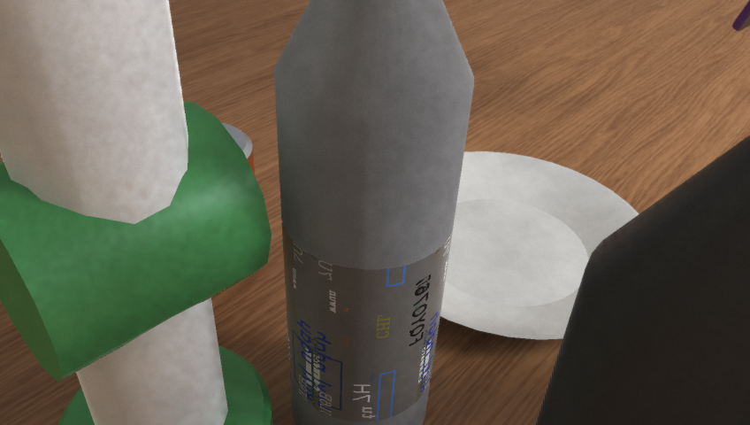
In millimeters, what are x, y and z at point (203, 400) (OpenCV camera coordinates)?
(-88, 97, 333)

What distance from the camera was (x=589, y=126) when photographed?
74.1 centimetres

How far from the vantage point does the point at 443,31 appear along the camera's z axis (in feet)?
0.85

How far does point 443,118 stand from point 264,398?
212mm

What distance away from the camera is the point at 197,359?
0.32 metres

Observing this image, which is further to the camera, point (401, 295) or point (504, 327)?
point (504, 327)

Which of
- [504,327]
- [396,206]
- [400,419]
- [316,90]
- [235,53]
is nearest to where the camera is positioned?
[316,90]

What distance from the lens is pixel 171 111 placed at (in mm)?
244

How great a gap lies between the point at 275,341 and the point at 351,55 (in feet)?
0.89

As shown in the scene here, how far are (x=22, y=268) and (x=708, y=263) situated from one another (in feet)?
0.70

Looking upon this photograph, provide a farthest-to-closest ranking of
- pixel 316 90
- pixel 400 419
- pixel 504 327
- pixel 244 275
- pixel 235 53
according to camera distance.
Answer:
pixel 235 53 > pixel 504 327 > pixel 400 419 > pixel 244 275 > pixel 316 90

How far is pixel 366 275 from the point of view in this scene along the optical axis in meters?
0.30

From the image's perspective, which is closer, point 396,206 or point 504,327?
point 396,206

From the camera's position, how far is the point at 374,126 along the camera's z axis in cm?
25.2

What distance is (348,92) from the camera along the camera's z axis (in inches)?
9.83

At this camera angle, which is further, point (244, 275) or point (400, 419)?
point (400, 419)

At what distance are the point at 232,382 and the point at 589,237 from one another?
1.097 feet

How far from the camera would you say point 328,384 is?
352mm

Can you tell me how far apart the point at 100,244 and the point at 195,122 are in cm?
6.9

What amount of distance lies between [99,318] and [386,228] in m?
0.12

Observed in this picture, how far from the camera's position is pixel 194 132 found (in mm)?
276

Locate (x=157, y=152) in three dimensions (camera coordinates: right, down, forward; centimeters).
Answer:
(-8.1, -2.2, 24.2)

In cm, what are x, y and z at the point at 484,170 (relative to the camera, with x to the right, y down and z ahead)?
(10.6, -4.1, 62.6)
